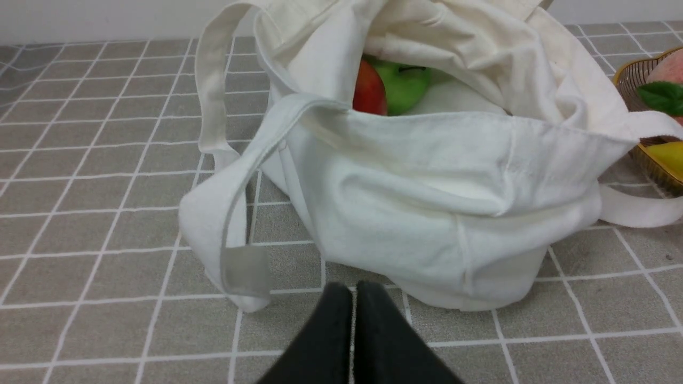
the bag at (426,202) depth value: 21.8 cm
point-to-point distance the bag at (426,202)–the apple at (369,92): 12.6 cm
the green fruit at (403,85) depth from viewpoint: 35.0 cm
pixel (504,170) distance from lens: 21.6 cm
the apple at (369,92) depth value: 31.9 cm
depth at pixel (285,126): 19.0 cm
